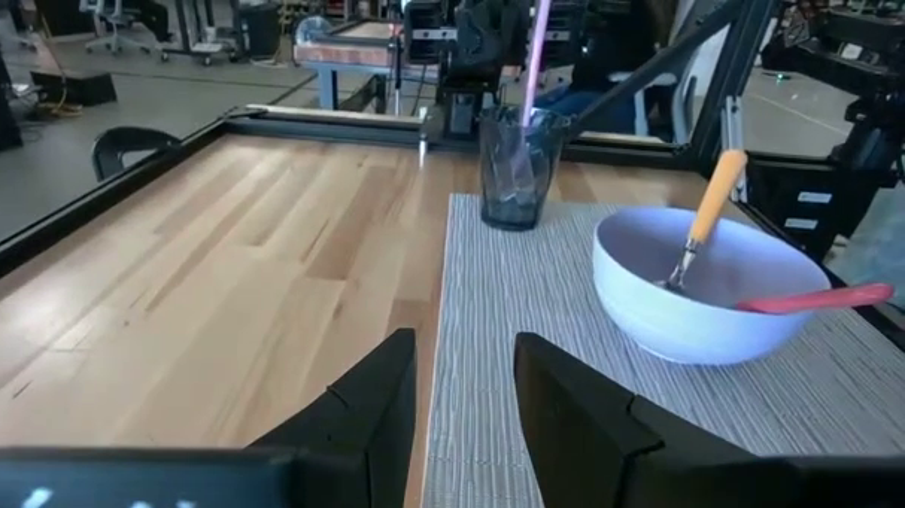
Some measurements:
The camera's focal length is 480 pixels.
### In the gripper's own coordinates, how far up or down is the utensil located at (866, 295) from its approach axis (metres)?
0.036 down

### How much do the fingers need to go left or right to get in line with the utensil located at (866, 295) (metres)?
0.206 to the right

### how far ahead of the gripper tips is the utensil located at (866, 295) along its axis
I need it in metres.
0.124

